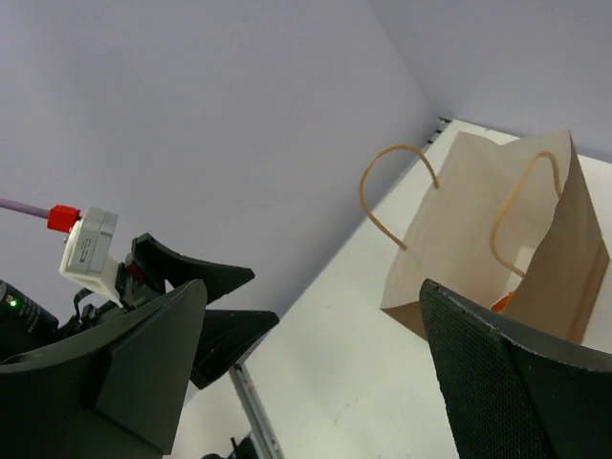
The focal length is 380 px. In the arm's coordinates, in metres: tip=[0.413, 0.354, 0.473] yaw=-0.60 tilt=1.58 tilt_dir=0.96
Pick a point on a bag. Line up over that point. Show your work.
Bag: pixel (469, 231)
Spot straight below the gripper: (559, 455)
Offset right in the image ≈ 0.017 m, after correcting for the viewing angle (in raw pixels, the point is left of the landing spot)
Offset up in the image ≈ 0.209 m
Image right, in the arm's axes = (cos(yaw), sin(yaw)) = (cos(-0.60), sin(-0.60)) = (0.825, -0.565)
Image up, in the arm's axes = (-sin(yaw), cos(yaw)) = (0.565, 0.825)
Move = offset right · image right + offset up · image up = 0.017 · (0.825, -0.565) + 0.209 · (0.565, 0.825) = (0.132, 0.163) m
Target = tip + move = (0.413, 0.354) + (0.132, 0.163) = (0.545, 0.517) m
Length of the move = √(0.132² + 0.163²) = 0.210 m
Lined up to begin with (within 0.02 m)? 0.210 ≥ 0.02, so no
